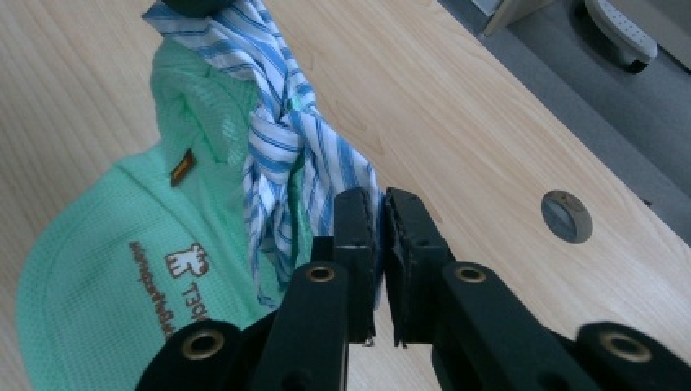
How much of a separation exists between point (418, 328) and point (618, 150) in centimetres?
132.2

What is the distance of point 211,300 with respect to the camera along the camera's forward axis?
20.6 centimetres

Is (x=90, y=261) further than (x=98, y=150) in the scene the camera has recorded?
No

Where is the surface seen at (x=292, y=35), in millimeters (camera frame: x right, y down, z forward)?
(-46, -146, 318)

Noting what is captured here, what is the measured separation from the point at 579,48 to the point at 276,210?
1562 millimetres

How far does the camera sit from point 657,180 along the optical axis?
106.7cm

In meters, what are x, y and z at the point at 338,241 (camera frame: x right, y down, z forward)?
(-0.001, 0.010, 0.077)

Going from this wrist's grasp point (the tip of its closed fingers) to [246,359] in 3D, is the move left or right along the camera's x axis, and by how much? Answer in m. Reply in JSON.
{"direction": "left", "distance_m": 0.025}

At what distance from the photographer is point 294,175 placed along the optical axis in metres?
0.109

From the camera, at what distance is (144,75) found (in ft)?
0.885

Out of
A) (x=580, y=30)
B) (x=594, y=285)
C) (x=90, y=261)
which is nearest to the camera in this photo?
(x=90, y=261)

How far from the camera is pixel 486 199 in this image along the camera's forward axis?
0.934 ft

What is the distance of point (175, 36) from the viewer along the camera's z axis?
128mm

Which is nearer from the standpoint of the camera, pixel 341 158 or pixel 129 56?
pixel 341 158

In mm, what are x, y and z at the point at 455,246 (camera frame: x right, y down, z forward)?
(82, 37, 261)

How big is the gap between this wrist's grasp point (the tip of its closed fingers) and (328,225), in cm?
1.8

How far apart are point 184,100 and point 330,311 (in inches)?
5.17

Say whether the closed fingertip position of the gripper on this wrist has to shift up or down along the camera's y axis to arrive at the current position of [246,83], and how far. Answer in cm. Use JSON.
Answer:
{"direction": "up", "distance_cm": 4.6}

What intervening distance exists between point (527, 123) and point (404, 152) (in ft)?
0.439

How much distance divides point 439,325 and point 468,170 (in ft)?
0.783

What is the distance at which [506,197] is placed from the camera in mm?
289

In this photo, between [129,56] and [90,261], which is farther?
[129,56]

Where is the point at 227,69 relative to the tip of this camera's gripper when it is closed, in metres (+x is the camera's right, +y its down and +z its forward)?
(-0.047, -0.050, 0.003)

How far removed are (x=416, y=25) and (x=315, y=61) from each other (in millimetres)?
123

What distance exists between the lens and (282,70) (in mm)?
110

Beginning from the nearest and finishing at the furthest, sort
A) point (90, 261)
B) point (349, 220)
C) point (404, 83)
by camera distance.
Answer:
point (349, 220) < point (90, 261) < point (404, 83)

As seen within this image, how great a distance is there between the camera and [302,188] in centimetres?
10.6
